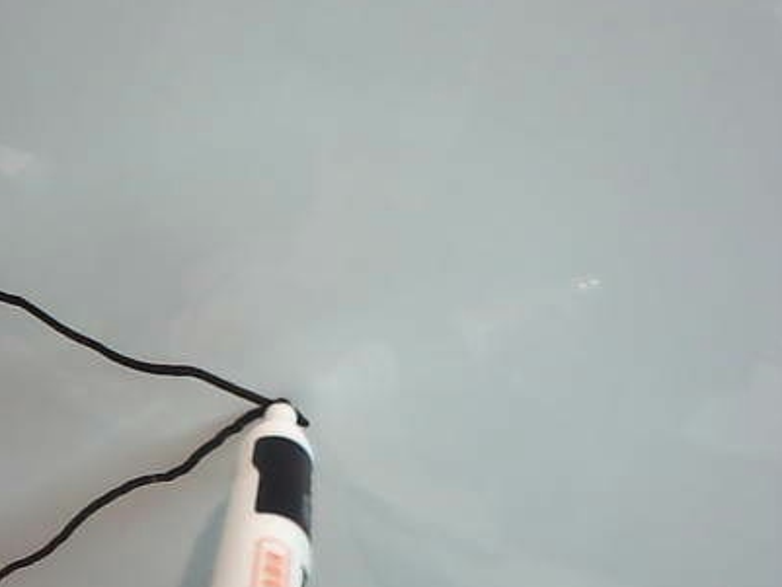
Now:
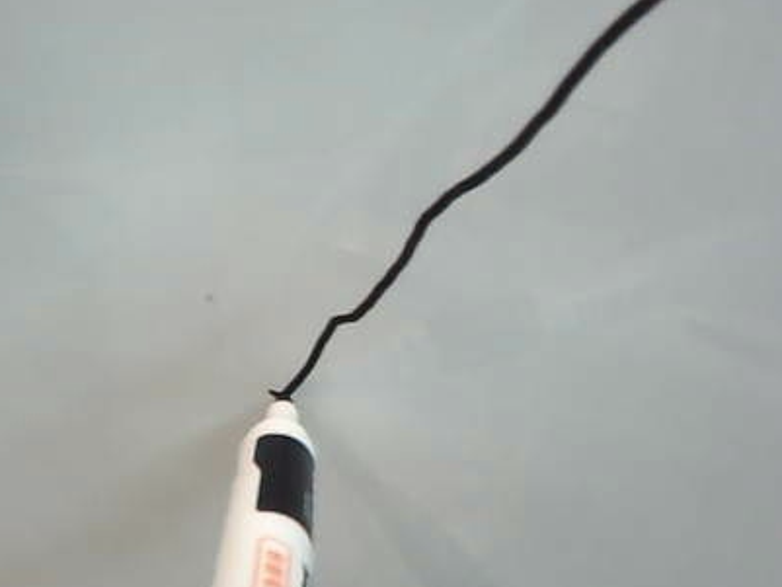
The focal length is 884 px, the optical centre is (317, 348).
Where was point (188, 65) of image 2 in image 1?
out of view
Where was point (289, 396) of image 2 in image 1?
out of view
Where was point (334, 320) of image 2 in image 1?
out of view
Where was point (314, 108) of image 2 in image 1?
out of view
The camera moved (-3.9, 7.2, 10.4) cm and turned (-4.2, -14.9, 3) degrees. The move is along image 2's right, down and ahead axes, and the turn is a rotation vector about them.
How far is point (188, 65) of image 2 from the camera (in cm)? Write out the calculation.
Match in image 1: out of view, so can't triangulate
Depth by eye ≈ 18.7 cm
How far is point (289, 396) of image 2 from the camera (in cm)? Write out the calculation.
Match in image 1: out of view, so can't triangulate
Depth by eye ≈ 20.4 cm
